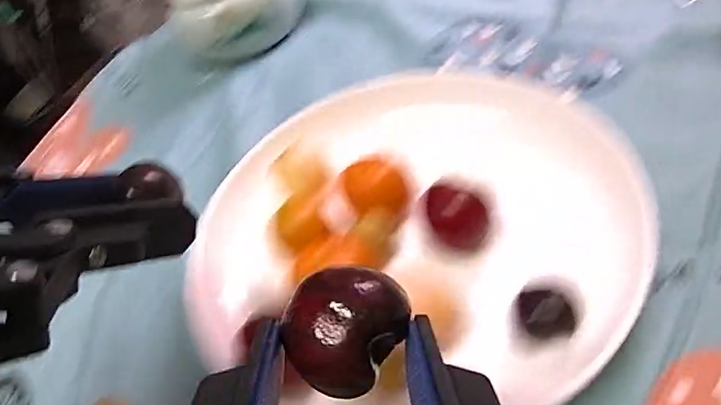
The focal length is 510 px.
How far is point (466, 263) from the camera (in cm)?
26.6
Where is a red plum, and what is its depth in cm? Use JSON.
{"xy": [345, 338], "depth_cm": 12.2}
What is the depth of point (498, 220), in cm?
27.8
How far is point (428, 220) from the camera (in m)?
0.260
